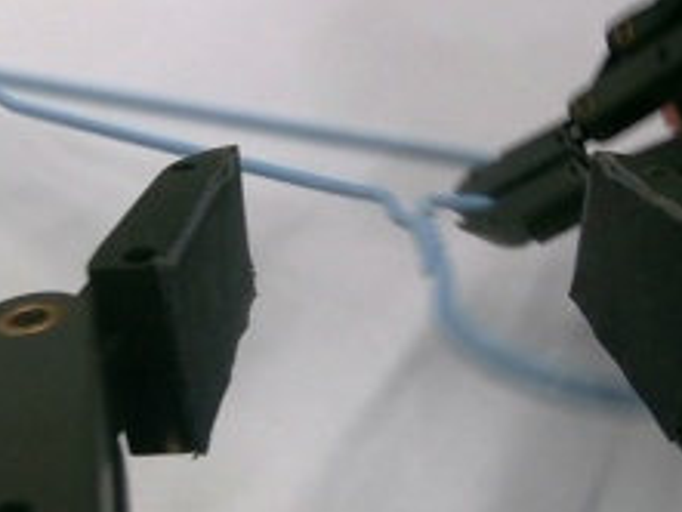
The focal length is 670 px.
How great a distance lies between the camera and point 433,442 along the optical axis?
0.699ft

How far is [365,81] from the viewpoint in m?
0.296

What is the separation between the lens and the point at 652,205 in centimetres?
9.2

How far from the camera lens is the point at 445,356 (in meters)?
0.231

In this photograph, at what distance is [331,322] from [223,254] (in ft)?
0.431

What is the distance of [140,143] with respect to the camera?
254 mm

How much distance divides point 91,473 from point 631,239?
3.11 inches

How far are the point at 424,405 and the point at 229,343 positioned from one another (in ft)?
0.423

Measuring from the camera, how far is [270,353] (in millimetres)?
219

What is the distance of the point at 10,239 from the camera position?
22.5 centimetres

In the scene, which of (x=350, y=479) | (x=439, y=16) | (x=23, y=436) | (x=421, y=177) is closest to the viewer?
(x=23, y=436)

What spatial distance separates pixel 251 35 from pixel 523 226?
0.166 metres

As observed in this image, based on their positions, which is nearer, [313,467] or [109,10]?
[313,467]

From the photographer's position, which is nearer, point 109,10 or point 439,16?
point 109,10

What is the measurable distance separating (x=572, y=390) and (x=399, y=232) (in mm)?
85

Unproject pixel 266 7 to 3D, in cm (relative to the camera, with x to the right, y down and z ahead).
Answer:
(-3.3, -11.4, 31.0)

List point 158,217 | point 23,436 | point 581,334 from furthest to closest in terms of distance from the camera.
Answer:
point 581,334 > point 158,217 > point 23,436

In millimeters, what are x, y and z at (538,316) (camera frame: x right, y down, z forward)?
(74, 22, 247)

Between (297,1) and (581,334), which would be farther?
(297,1)

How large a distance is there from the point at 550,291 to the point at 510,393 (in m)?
0.048

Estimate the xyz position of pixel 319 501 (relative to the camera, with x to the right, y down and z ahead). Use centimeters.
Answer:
(-0.6, 7.2, 19.7)

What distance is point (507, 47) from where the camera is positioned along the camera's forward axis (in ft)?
1.078

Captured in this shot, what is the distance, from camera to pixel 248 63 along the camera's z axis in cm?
28.9
